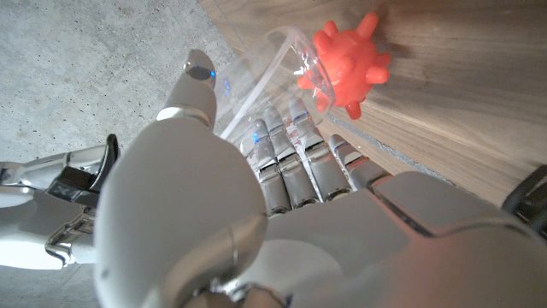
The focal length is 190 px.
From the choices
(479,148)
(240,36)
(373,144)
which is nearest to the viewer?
(479,148)

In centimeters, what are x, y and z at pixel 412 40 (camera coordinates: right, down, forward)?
(9.3, -7.1, 12.3)

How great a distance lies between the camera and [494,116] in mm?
115

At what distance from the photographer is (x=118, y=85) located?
2.066 feet

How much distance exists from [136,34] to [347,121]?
0.68 m

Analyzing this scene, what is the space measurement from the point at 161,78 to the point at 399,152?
0.73 m

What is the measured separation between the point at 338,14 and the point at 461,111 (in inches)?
4.46

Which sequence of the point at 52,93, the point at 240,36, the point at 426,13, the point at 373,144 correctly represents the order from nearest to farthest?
the point at 426,13, the point at 373,144, the point at 240,36, the point at 52,93

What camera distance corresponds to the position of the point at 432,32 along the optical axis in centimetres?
11.0

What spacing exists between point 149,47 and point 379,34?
71.2 cm

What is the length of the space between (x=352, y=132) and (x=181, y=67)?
24.79 inches

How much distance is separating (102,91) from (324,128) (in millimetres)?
711

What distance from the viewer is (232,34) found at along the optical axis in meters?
0.52

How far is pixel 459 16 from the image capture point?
9.5 centimetres

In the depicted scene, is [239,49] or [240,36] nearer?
[240,36]

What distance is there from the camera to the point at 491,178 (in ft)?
0.49

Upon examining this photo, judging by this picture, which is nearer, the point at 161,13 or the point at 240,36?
the point at 240,36

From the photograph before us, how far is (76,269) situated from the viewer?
0.89m

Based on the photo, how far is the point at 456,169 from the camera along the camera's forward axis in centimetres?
17.4

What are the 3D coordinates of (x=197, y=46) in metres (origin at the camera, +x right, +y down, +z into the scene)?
(-0.252, -0.360, 0.663)

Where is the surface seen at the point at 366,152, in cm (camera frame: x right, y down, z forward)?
(16.7, -1.0, 32.7)

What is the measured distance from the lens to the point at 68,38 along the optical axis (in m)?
0.54
